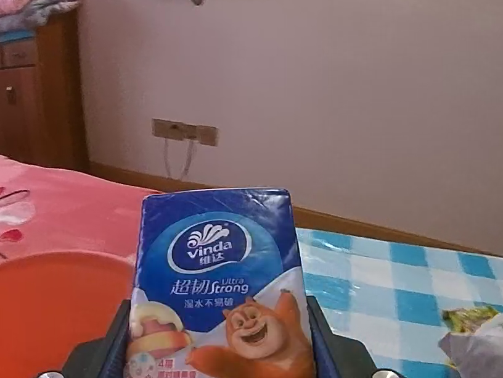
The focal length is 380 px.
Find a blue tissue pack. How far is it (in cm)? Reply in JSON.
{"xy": [217, 296], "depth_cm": 10.6}
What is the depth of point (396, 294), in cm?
40.6
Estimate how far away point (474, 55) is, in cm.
107.7
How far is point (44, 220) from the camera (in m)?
0.729
